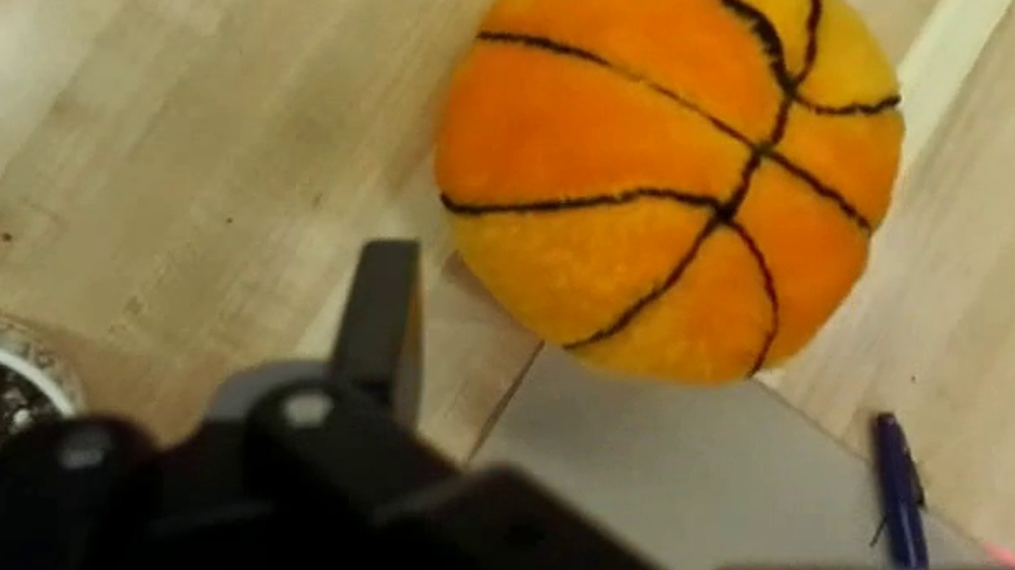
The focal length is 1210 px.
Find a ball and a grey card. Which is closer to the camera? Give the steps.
Ball: pixel (670, 159), depth ≈ 31.5 cm
Grey card: pixel (650, 465), depth ≈ 42.1 cm
Comparison: 31.5 < 42.1
Closer: ball
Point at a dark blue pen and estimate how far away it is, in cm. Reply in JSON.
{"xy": [900, 498], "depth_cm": 44.1}
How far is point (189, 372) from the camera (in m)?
0.380
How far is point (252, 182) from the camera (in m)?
0.384
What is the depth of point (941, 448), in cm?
45.8
